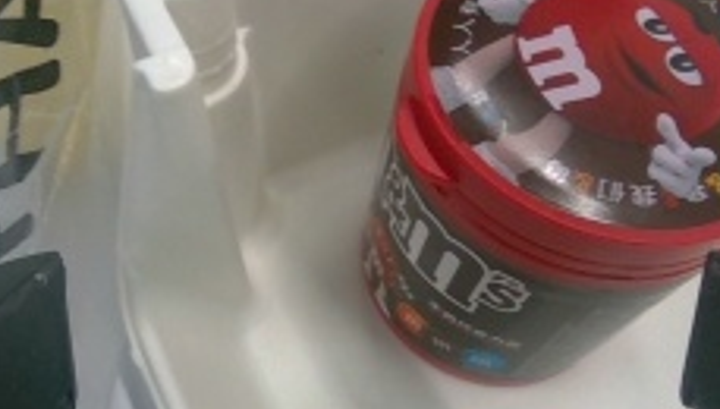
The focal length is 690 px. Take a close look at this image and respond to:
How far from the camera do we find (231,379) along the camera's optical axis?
0.151 meters

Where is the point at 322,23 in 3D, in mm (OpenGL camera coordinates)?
(-8, 37, -144)

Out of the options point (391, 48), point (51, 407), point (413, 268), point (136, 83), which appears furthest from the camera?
point (391, 48)

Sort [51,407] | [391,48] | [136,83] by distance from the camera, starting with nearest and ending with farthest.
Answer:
[51,407] < [136,83] < [391,48]

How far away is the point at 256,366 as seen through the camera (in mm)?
154

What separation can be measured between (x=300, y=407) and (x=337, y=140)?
0.069m

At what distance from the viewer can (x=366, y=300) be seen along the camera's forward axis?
16.7cm

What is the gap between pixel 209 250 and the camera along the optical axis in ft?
0.427

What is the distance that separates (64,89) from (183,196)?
3.9 cm

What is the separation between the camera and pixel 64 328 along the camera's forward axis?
0.075 metres

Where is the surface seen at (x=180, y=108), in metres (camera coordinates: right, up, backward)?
(-0.026, 0.014, -0.097)

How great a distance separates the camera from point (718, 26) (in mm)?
120

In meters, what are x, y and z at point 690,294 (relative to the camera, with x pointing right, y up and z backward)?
(0.085, -0.024, -0.182)

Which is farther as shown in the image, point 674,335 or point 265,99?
point 674,335

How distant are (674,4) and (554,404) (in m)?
0.090

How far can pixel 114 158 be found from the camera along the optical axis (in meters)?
0.130

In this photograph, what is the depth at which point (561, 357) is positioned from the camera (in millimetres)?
143

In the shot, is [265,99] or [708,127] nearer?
[708,127]

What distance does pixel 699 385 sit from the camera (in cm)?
9.1

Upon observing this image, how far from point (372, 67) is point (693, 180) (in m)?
0.082

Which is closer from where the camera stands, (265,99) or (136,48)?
(136,48)

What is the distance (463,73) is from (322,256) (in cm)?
7.5

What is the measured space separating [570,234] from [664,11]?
0.046 m
